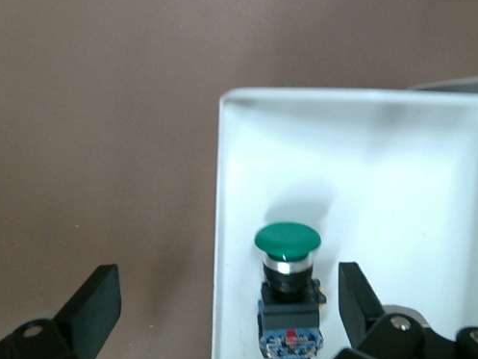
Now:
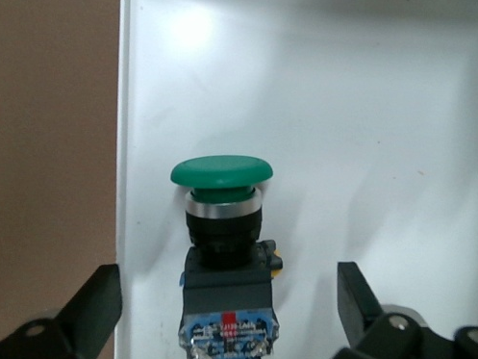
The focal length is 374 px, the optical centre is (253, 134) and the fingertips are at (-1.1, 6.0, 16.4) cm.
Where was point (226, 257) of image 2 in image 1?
[289, 294]
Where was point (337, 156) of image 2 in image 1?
[364, 221]
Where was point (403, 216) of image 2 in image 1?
[410, 262]
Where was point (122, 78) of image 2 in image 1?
[219, 171]
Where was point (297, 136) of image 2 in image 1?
[336, 207]
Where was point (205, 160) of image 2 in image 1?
[276, 230]
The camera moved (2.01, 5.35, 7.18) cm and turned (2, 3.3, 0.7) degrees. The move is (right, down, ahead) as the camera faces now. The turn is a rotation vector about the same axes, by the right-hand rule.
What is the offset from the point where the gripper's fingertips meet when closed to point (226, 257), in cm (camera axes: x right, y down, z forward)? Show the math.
Same point in image 1: (289, 294)
Lens distortion: small
Without the rotation = (289, 294) rotated by (-2, -3.3, -0.7) degrees = (270, 309)
Shift in y = 309 - 257 = 52 px
Pixels from centre = 309 - 134 = 175 px
Depth = (focal length * move down - pixels from centre * move ahead) / shift = (374 * 5.35 - 175 * 7.18) / 52 = (2000.9 - 1256.5) / 52 = 744.4 / 52 = 14.3 cm
Right of the camera = (x - centre x) * depth / focal length = (226 - 253) * 14.3 / 374 = -1.0 cm
Down from the camera = (y - centre y) * depth / focal length = (257 - 134) * 14.3 / 374 = 4.7 cm
Offset = (right, down, depth) - fingertips = (-1.0, 4.7, 14.3) - (-1.1, 6.0, 16.4) = (0.1, -1.3, -2.1) cm
Would closing now pinch that exact spot? maybe
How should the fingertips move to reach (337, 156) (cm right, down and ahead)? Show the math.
Same point in image 1: (364, 221)
Lens distortion: small
Without the rotation = (364, 221) rotated by (-2, -3.3, -0.7) degrees = (343, 232)
Shift in y = 232 - 156 = 76 px
Pixels from centre = 232 - 134 = 98 px
Depth = (focal length * move down - pixels from centre * move ahead) / shift = (374 * 5.35 - 98 * 7.18) / 76 = (2000.9 - 703.64) / 76 = 1297.26 / 76 = 17.1 cm
Right of the camera = (x - centre x) * depth / focal length = (337 - 253) * 17.1 / 374 = 3.8 cm
Down from the camera = (y - centre y) * depth / focal length = (156 - 134) * 17.1 / 374 = 1.0 cm
Offset = (right, down, depth) - fingertips = (3.8, 1.0, 17.1) - (-1.1, 6.0, 16.4) = (4.9, -5.0, 0.7) cm
Would closing now pinch that exact spot? no
